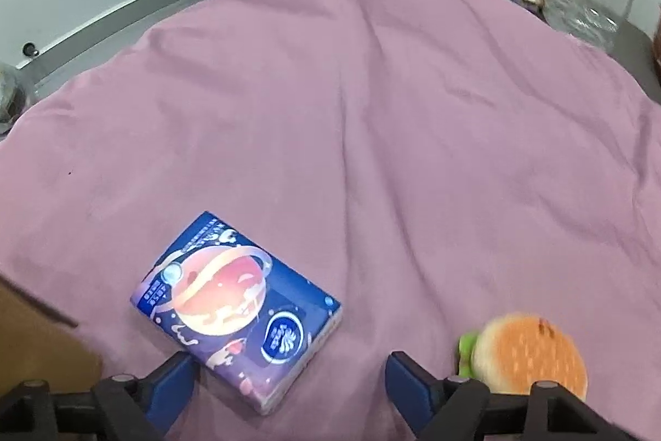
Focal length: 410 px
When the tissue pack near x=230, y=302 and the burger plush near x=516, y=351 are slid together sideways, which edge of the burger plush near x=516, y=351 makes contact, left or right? left
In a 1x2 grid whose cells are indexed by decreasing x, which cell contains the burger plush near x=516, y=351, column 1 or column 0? column 0
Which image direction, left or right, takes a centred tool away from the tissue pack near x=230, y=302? right
